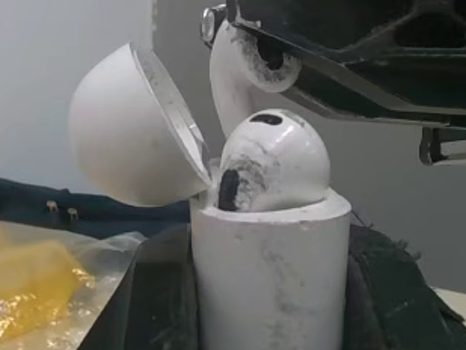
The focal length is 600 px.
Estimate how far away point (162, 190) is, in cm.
7.5
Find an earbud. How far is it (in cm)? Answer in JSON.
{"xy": [275, 163], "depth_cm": 7.0}
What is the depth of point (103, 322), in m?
0.070
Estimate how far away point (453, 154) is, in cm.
14.6
